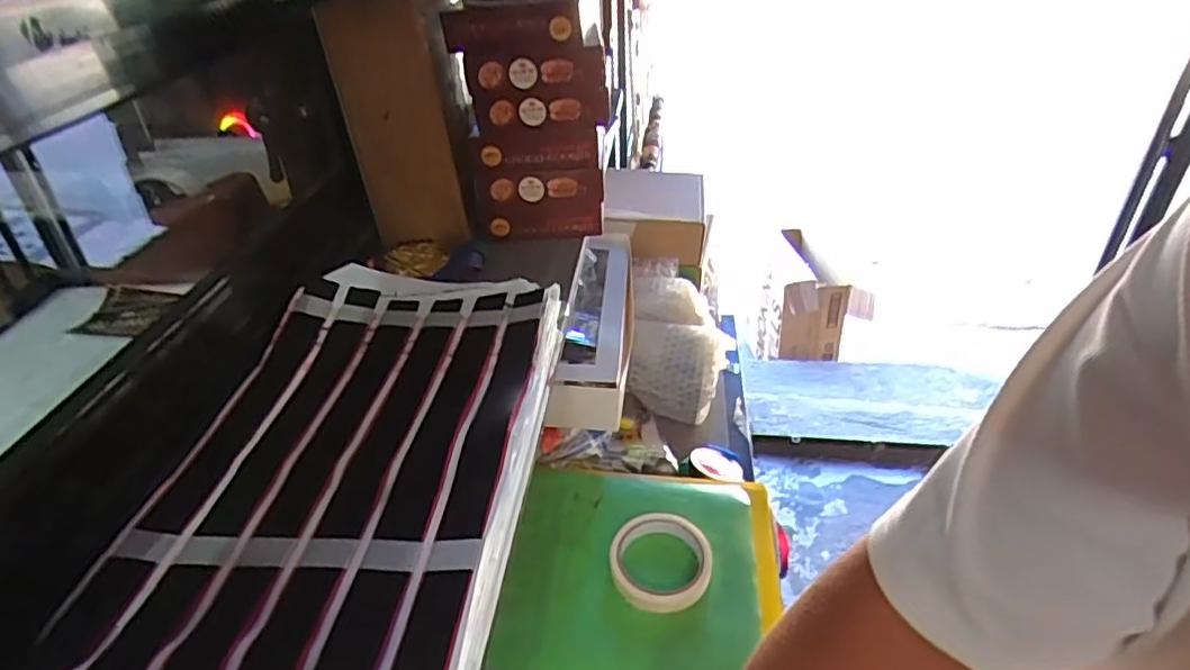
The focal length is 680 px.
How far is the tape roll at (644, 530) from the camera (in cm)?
64.4
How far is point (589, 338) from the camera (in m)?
0.79
